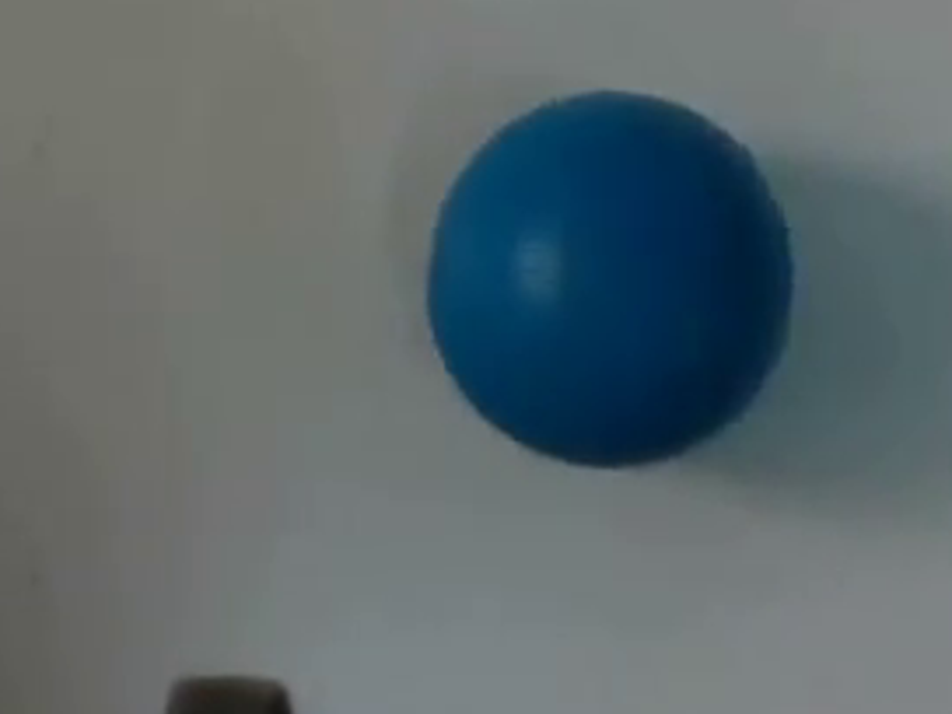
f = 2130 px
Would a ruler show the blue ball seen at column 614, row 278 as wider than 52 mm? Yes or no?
no
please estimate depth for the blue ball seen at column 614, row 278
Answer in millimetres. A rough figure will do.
238 mm
